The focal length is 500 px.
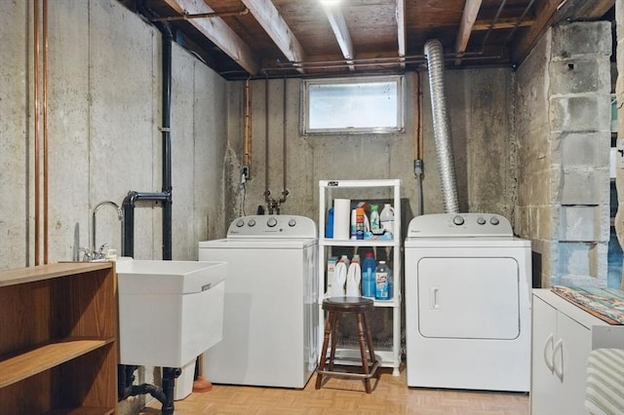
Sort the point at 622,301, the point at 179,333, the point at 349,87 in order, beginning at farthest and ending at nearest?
1. the point at 349,87
2. the point at 179,333
3. the point at 622,301

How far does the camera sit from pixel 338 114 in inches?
163

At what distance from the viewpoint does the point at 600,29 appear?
2.84 meters

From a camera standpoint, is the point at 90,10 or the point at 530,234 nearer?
the point at 90,10

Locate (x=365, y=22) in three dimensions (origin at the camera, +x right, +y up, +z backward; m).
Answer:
(0.36, 1.25, -3.40)

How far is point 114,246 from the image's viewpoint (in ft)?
8.57

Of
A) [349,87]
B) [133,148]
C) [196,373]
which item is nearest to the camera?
[133,148]

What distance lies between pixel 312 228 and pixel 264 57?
5.00 ft

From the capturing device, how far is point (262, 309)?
10.6 feet

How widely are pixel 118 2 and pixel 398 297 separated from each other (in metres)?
2.50

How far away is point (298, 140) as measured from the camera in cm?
416

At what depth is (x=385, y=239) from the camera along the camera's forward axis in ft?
11.7

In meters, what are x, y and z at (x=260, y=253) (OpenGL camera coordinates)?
(-0.33, -0.30, -3.23)

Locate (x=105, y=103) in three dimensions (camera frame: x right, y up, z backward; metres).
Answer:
(-1.05, 0.53, -2.56)

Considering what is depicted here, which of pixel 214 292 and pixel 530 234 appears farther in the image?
pixel 530 234

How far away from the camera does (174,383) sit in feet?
8.80

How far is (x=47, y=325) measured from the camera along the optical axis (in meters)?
2.08

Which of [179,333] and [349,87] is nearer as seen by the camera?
[179,333]

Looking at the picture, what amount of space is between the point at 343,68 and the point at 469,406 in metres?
2.66

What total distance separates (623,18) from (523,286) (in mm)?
1721

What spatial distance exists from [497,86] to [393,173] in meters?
1.05

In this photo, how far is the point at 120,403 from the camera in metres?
2.62

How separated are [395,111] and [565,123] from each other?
1.42 metres
